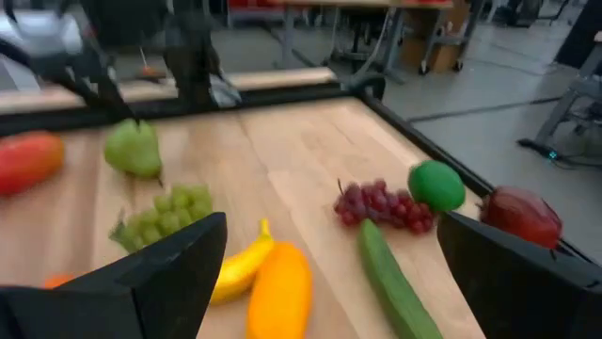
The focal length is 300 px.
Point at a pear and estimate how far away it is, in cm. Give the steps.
Position in the image: (133, 156)
Opposite edges: (133, 120), (133, 174)
Span in the image = 174 − 120 = 54 px
Actual span ≈ 7.8 cm
Depth = focal length × actual span ÷ span in the image = 300 × 7.8 ÷ 54 = 43.3 cm
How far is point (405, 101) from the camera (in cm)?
278.1
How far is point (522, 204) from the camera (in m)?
0.371
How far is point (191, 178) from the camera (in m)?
0.455
